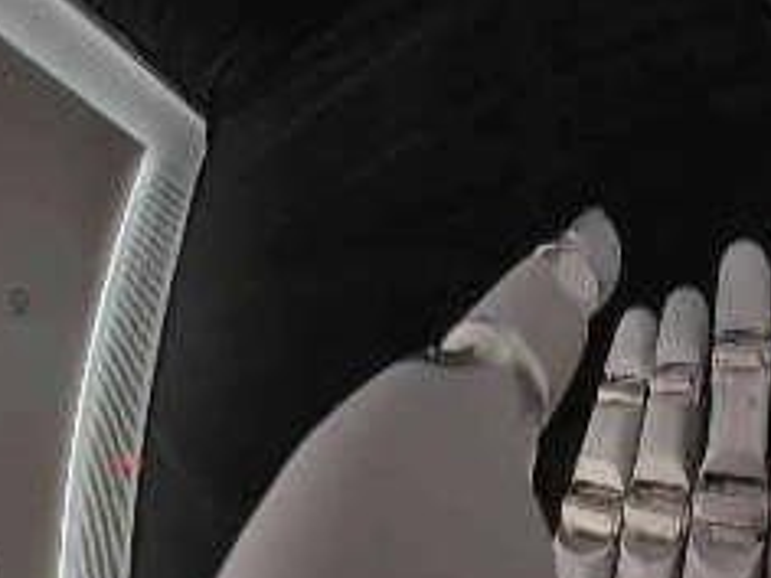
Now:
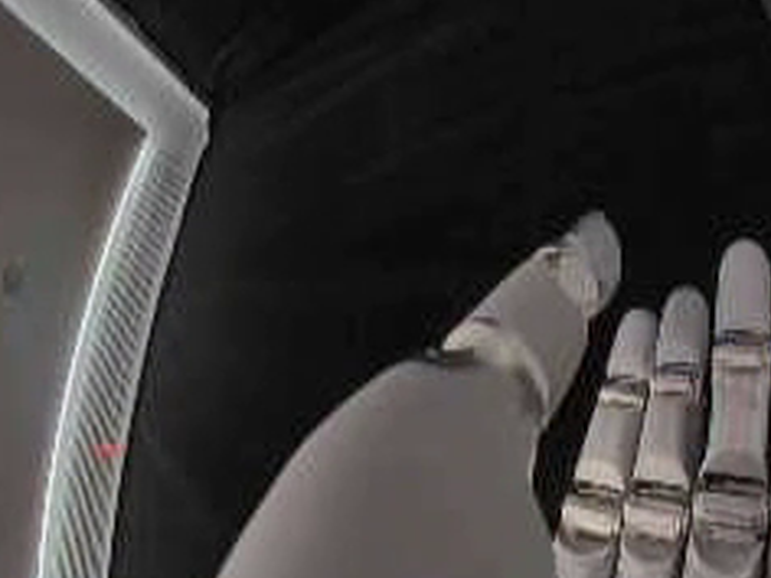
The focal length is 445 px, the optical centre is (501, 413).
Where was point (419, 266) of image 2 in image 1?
[423, 254]
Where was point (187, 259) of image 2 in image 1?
[192, 269]
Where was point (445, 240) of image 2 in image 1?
[447, 226]
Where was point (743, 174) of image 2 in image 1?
[739, 138]
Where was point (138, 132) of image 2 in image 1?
[137, 147]
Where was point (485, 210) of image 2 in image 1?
[485, 194]
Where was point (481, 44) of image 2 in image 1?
[473, 31]
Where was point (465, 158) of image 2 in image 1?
[463, 144]
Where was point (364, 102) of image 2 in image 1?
[360, 99]
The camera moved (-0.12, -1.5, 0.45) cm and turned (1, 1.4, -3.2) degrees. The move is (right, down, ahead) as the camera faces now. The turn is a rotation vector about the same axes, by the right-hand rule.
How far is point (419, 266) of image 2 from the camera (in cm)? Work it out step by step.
Same point in image 1: (423, 254)
Lens distortion: too large to triangulate
Depth by eye ≈ 81.2 cm
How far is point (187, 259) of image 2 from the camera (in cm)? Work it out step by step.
Same point in image 1: (192, 269)
Lens distortion: too large to triangulate
Depth by eye ≈ 124.6 cm
